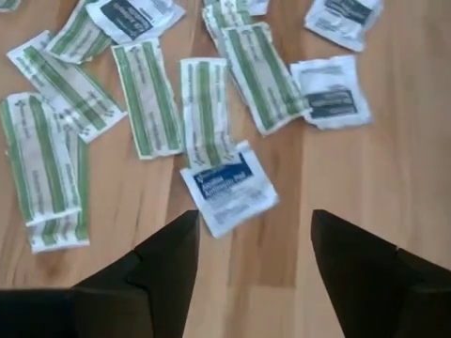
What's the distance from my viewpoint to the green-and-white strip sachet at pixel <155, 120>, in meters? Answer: 0.210 m
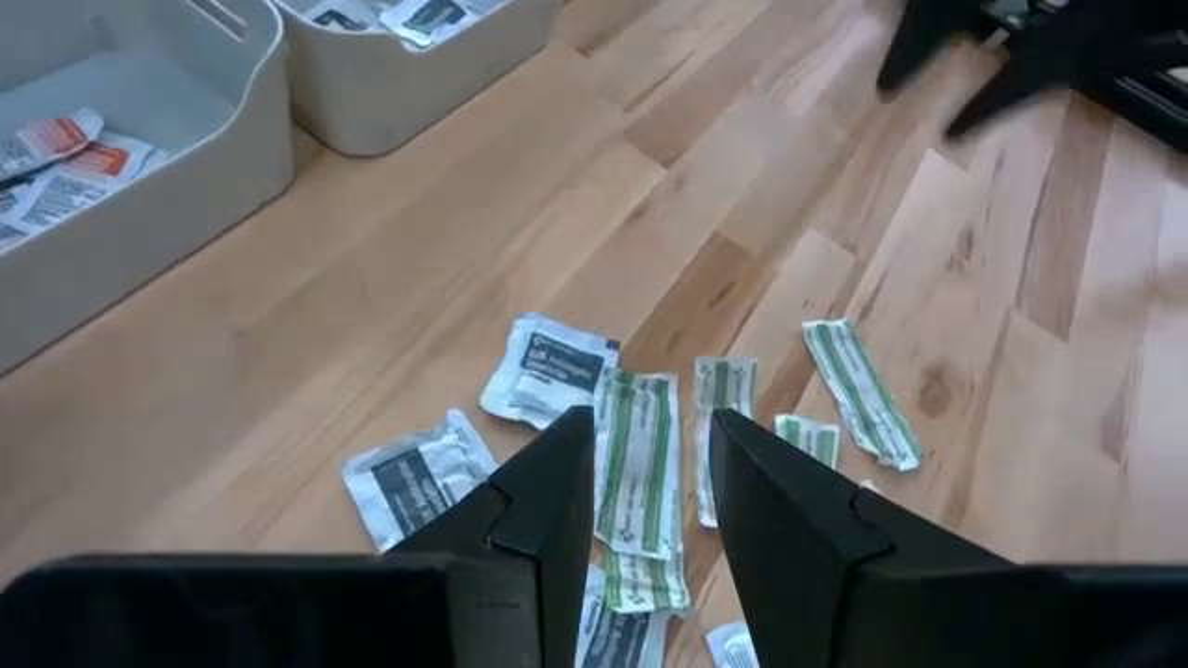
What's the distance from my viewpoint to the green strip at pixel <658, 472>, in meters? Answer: 0.267 m
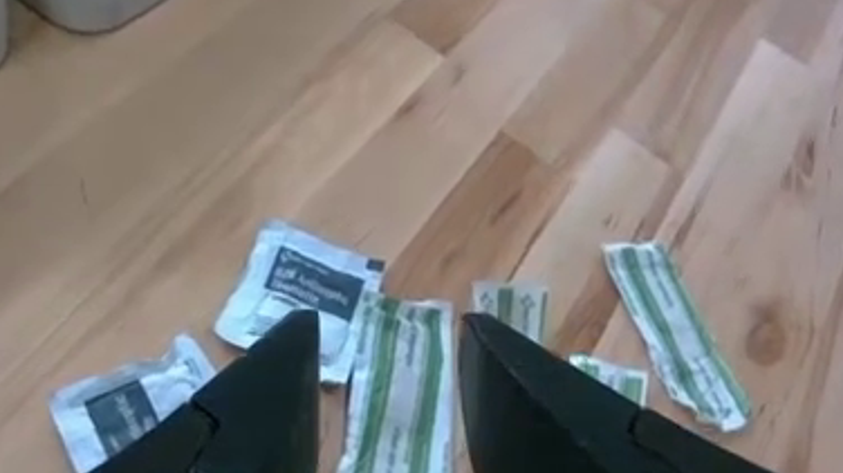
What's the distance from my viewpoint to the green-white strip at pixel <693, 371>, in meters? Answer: 0.307 m
